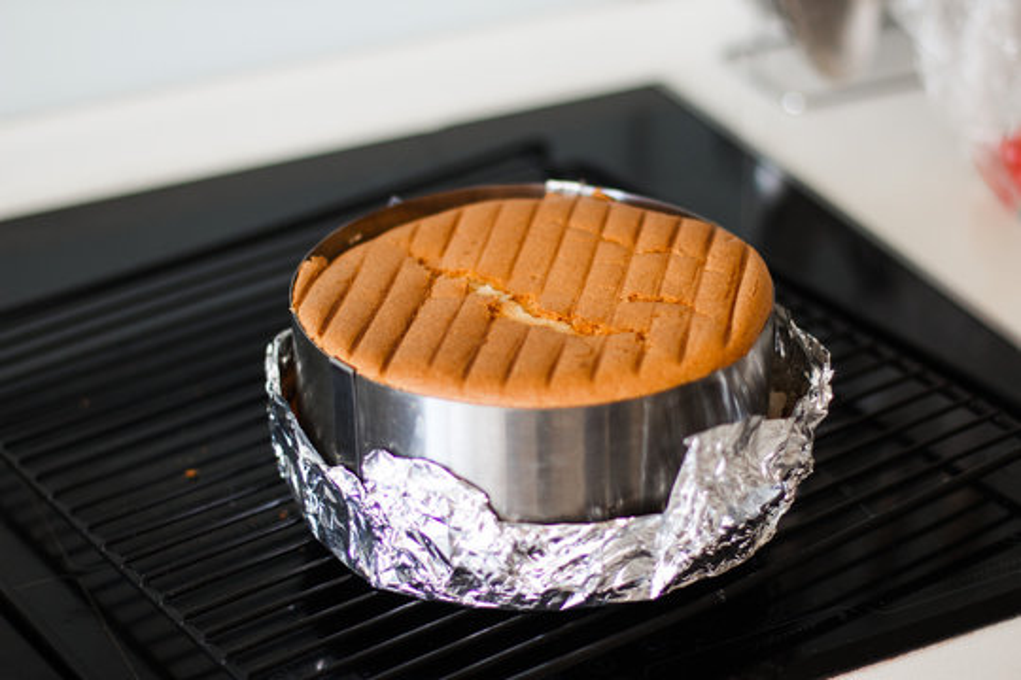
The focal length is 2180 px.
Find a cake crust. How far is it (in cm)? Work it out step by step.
Pixel: (537, 303)
Opposite edges: (292, 306), (772, 295)
Size in pixels = √((772 − 292)² + (306 − 295)²) = 480 px
Physical size ≈ 20.6 cm
Distance from the camera = focal length × physical size / size in pixels = 2180 × 20.6 / 480 = 93.6 cm
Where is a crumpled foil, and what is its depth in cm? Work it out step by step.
Pixel: (558, 558)
Opposite edges: (312, 527), (808, 471)
Size in pixels = √((808 − 312)² + (527 − 471)²) = 499 px
Physical size ≈ 20.3 cm
Distance from the camera = focal length × physical size / size in pixels = 2180 × 20.3 / 499 = 88.7 cm
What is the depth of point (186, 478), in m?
1.02
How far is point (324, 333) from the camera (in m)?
0.92
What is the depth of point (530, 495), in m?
0.88
